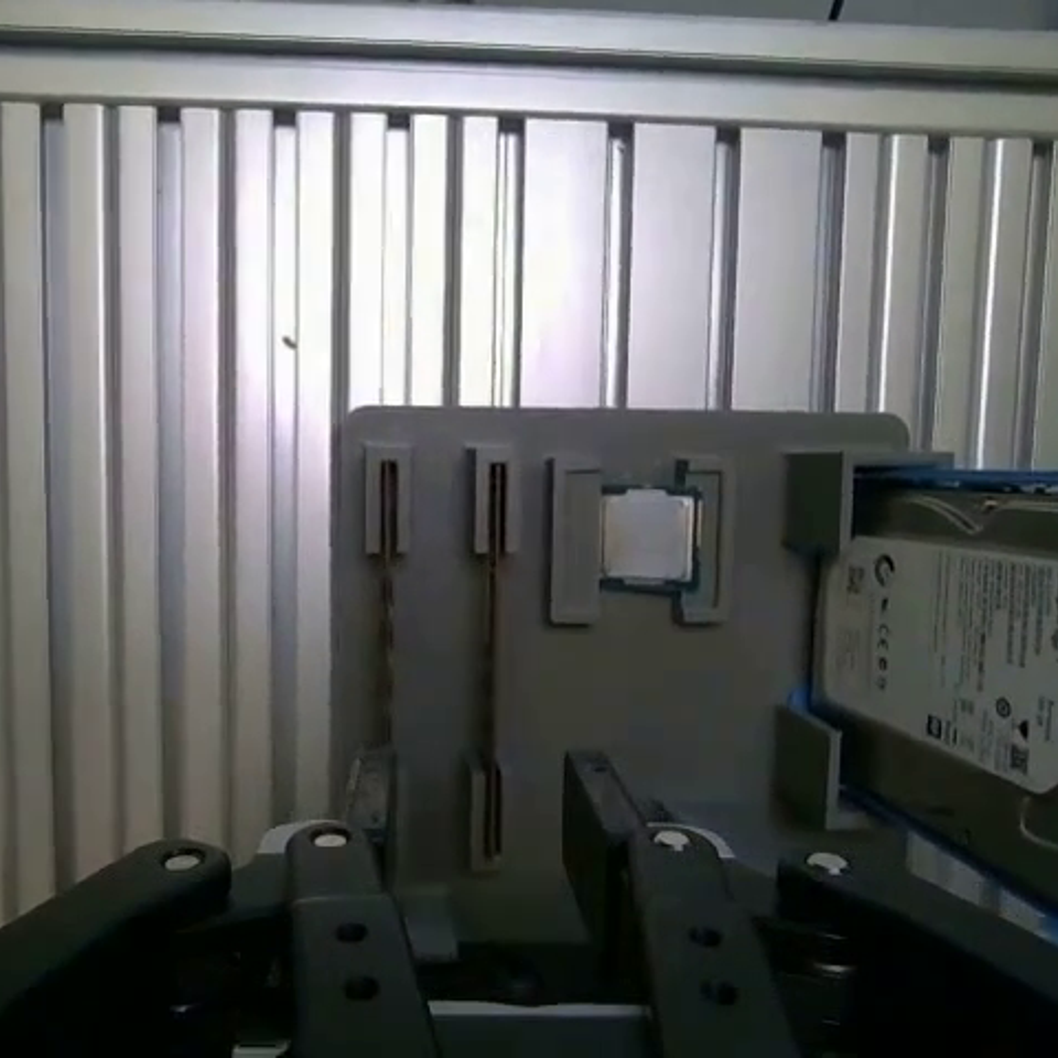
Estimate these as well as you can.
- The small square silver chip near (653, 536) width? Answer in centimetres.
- Close to 3.2 cm.
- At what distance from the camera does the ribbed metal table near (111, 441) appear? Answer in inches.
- Looks like 12.1 in.
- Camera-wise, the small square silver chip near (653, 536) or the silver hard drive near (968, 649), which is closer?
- The silver hard drive.
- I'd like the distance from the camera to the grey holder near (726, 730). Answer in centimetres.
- I'd say 31.9 cm.
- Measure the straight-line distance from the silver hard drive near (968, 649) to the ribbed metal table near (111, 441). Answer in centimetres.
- About 27.6 cm apart.
